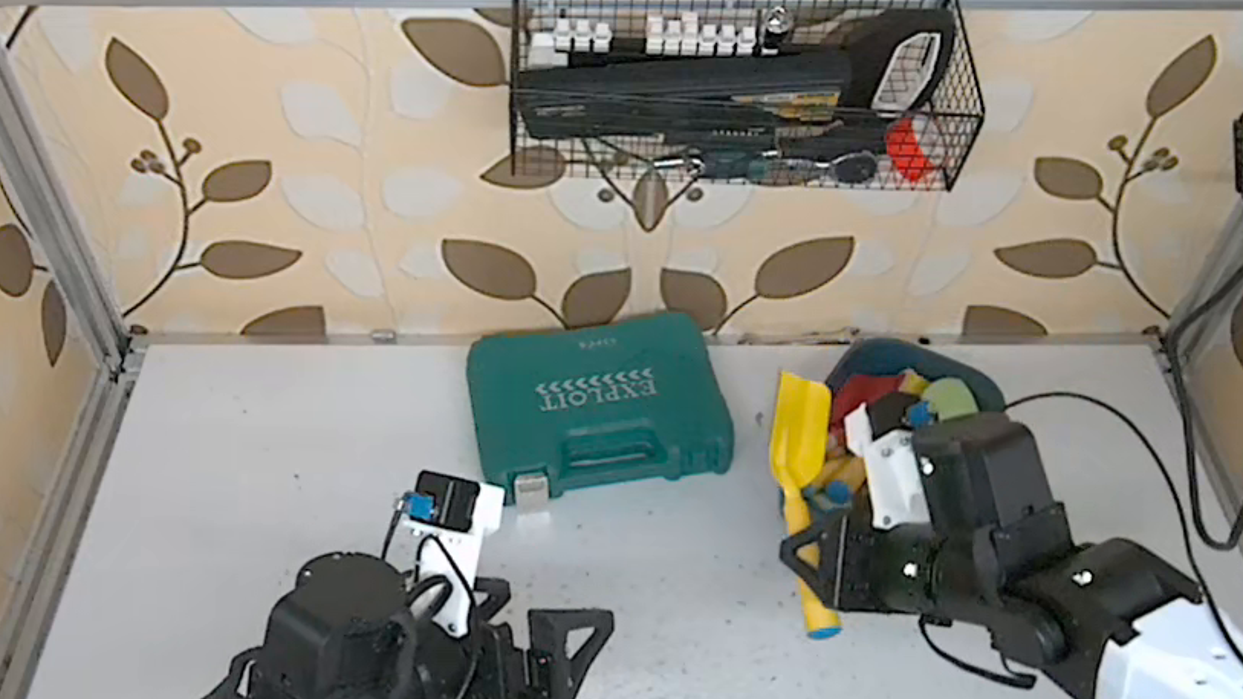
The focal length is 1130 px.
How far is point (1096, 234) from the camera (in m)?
1.155
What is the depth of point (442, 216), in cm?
113.5
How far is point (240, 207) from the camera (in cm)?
113.7
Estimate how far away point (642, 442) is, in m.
1.096
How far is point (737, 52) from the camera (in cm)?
85.9
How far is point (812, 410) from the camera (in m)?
0.878
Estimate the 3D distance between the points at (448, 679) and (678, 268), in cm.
66.8
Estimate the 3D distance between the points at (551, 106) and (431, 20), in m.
0.209
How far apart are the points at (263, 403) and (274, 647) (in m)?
0.666
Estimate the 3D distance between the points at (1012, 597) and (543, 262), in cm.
69.8
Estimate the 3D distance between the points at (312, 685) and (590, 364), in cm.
64.9
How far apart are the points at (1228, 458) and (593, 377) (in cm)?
68.4
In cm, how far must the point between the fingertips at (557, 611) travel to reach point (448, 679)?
12.1
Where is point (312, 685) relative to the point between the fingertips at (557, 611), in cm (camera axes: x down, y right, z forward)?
0.9, -11.7, -19.5
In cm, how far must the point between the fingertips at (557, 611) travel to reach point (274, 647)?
23.2
